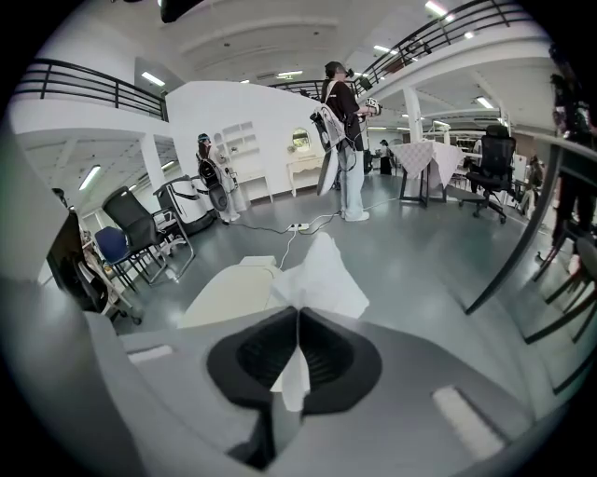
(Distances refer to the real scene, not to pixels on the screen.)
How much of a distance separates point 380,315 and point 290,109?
4.04m

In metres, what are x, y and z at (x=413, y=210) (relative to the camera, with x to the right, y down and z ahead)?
(1.338, -0.345, 1.401)

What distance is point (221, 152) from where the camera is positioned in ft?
8.89

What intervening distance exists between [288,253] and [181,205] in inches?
89.99

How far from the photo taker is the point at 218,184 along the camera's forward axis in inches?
83.59

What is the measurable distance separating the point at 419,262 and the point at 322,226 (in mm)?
934

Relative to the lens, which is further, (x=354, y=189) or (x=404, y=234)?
(x=354, y=189)

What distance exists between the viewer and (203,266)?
1217mm

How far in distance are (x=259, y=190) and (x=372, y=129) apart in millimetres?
6693

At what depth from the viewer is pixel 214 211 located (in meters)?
2.89

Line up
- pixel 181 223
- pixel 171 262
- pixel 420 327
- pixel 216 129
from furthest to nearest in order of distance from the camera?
1. pixel 216 129
2. pixel 181 223
3. pixel 171 262
4. pixel 420 327

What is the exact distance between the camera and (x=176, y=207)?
196.7 cm

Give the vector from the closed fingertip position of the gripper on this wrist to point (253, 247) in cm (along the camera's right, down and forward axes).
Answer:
(-46.9, 3.0, 126.0)

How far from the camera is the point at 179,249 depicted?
181.8cm

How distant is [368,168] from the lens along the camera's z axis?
5.71 meters

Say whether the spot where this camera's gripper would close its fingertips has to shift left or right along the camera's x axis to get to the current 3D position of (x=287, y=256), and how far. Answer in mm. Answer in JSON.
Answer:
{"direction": "left", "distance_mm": 98}

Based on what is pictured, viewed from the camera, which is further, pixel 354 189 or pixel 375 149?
pixel 375 149

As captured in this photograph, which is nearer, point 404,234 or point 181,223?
point 404,234

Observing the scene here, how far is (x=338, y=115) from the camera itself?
93.9cm

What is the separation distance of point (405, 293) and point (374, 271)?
222 mm

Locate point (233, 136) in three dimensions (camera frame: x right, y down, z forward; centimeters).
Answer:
(-154.1, -235.5, 263.8)

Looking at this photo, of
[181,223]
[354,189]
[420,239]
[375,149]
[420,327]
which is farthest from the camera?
[375,149]

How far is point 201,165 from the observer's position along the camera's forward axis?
1.80 meters

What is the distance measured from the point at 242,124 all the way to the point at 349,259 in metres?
3.57

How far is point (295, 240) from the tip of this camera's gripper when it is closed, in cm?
119.9

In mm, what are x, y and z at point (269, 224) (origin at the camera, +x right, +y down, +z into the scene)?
(-419, -185, 1824)

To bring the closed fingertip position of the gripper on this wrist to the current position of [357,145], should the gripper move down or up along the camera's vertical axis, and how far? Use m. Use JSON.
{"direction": "up", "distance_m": 0.862}
